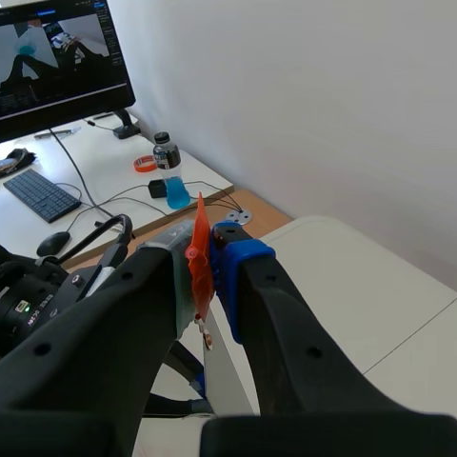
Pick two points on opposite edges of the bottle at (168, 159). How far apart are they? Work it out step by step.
Actual size ≈ 22.7 cm
Edges: (160, 132), (182, 207)
Size in the image = √((182 − 160)² + (207 − 132)²) = 78 px
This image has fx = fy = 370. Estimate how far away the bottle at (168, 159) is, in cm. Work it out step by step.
Distance = focal length × actual size ÷ size in the image = 370 × 22.7 ÷ 78 = 107.7 cm
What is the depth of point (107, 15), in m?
1.21
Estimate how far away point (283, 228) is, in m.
0.64
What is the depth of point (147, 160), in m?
1.35
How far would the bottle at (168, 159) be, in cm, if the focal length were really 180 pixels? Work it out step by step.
Distance = focal length × actual size ÷ size in the image = 180 × 22.7 ÷ 78 = 52.4 cm
